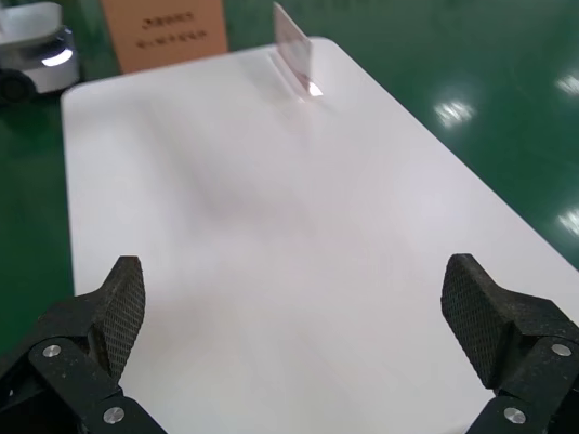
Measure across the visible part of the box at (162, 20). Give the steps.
Real span ≈ 36.8 cm
Edge pixels: (108, 27), (223, 13)
Span in pixels = √((223 - 108)² + (27 - 13)²) = 116 px
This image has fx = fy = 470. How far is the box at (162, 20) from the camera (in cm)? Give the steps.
Depth = focal length · real span / span in pixels = 470 · 36.8 / 116 = 149.1 cm
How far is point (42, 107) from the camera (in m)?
1.897
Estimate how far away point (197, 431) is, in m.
0.468
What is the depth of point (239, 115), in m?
0.815
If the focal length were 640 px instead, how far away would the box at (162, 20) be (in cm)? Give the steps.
Depth = focal length · real span / span in pixels = 640 · 36.8 / 116 = 203.0 cm
